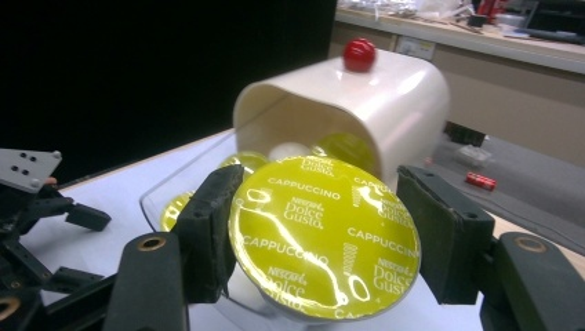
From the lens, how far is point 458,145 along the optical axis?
204.5cm

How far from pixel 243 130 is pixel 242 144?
1.2 centimetres

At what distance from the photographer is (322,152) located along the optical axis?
0.242m

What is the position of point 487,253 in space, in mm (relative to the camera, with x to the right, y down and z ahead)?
(47, 21, 71)

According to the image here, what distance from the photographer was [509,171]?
184.2 cm

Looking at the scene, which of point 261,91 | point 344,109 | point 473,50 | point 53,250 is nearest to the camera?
point 344,109

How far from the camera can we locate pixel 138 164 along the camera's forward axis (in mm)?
471

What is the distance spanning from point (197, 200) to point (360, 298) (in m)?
0.048

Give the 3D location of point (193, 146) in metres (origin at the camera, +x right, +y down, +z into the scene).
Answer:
(-0.172, -0.032, 0.525)

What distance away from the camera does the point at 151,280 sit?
5.5 centimetres

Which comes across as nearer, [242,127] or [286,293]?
[286,293]

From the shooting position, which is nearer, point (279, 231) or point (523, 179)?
point (279, 231)

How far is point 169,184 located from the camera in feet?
1.438

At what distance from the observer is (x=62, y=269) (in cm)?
26.5

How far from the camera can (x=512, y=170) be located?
1.864 meters

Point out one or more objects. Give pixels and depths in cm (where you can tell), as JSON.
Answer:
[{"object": "canister", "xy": [387, 97], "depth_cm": 20.0}, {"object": "yellow-lidded cappuccino capsule", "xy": [324, 233], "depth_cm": 8.4}, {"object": "clear tray", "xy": [156, 197]}]

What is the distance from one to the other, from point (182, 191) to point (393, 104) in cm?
32.9

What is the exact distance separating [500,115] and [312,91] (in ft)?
5.098
